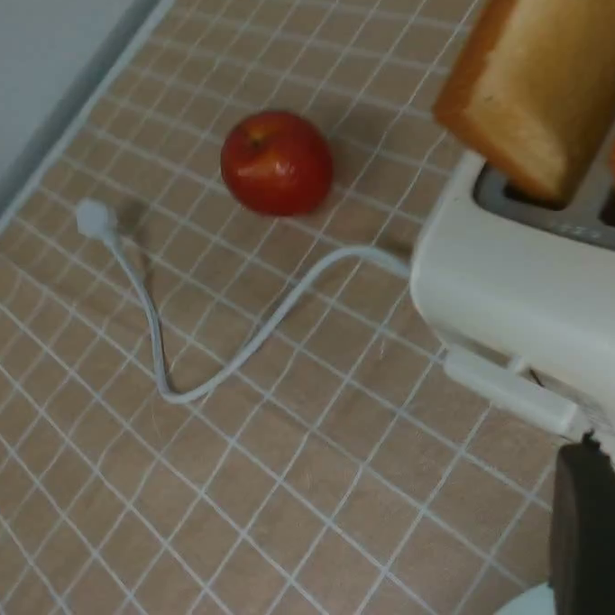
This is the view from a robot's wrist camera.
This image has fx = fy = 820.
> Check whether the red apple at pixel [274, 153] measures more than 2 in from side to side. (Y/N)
Y
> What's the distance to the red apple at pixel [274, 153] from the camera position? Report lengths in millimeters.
It's 571 mm away.
